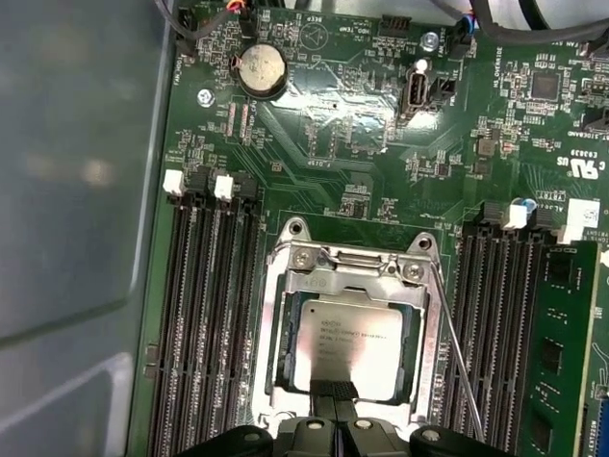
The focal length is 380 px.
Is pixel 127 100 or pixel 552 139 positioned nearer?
pixel 127 100

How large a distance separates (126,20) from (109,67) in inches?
0.83

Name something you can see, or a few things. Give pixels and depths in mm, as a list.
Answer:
- cpu cover (427, 330): 161 mm

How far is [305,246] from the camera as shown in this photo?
0.160 meters

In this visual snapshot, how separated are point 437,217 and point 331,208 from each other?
0.046m

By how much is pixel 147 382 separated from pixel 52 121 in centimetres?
11.4

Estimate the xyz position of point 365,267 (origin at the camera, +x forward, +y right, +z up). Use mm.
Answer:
(158, 25, -16)

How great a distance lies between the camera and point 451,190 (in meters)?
0.165

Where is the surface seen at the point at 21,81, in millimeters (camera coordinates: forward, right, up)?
(92, -68, 36)

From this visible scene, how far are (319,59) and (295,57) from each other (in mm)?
11

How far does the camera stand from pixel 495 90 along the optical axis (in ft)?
0.543

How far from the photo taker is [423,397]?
0.161 metres

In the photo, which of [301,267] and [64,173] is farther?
[301,267]

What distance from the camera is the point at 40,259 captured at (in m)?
0.104

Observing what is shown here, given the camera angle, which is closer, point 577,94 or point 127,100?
point 127,100

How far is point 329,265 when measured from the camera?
6.28 inches

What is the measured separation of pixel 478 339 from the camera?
0.160 meters

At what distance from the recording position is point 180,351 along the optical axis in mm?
164
